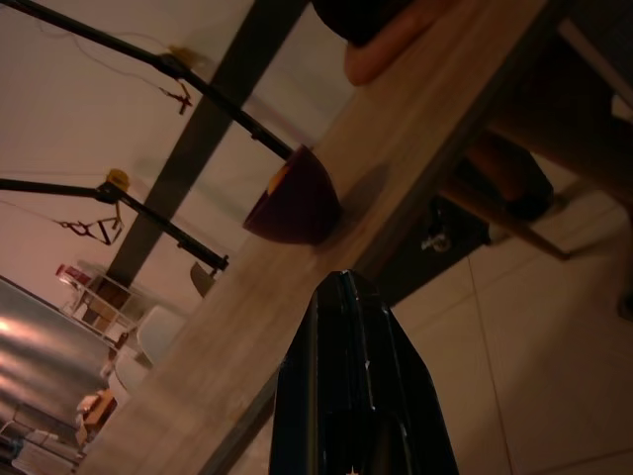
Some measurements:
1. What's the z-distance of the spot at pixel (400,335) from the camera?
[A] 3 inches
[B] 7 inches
[A] 3 inches
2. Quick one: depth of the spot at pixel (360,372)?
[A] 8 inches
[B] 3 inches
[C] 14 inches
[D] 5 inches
[B] 3 inches
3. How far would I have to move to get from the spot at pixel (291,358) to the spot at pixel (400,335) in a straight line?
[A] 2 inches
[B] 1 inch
[B] 1 inch
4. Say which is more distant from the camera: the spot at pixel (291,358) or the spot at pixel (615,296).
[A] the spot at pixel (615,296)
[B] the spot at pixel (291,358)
[A] the spot at pixel (615,296)
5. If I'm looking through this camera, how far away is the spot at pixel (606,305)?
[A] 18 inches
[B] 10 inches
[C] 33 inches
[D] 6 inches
[C] 33 inches
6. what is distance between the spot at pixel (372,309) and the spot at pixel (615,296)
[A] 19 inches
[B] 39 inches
[B] 39 inches
